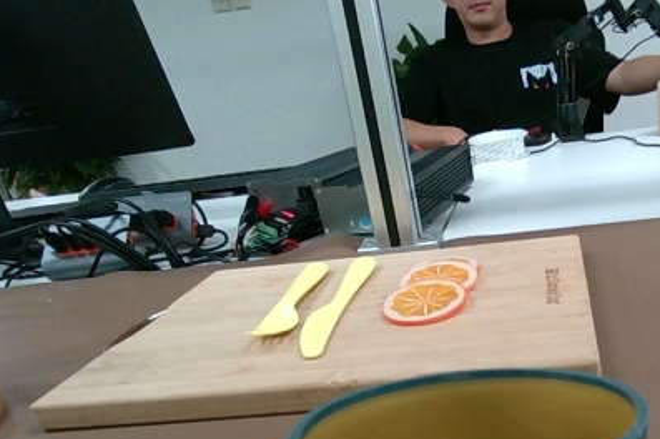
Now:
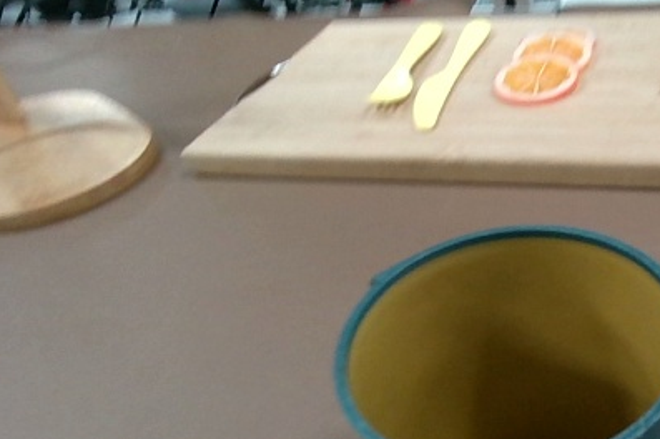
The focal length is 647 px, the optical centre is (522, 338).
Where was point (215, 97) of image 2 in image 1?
[81, 349]
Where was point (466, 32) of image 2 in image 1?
[352, 268]
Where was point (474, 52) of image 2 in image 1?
[361, 284]
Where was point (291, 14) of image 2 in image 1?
[175, 269]
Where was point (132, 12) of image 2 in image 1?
[2, 281]
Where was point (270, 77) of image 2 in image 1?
[145, 324]
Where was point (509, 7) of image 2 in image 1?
[394, 246]
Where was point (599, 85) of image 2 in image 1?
[487, 301]
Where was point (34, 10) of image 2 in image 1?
out of view
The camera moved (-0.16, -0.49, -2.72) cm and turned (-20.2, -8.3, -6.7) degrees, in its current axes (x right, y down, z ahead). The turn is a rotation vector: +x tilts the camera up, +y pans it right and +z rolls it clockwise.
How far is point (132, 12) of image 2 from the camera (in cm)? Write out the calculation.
In image 1: (2, 281)
Lens distortion: too large to triangulate
Depth by eye ≈ 74.6 cm
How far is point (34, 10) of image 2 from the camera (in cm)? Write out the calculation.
In image 1: out of view, so can't triangulate
Depth by eye ≈ 74.6 cm
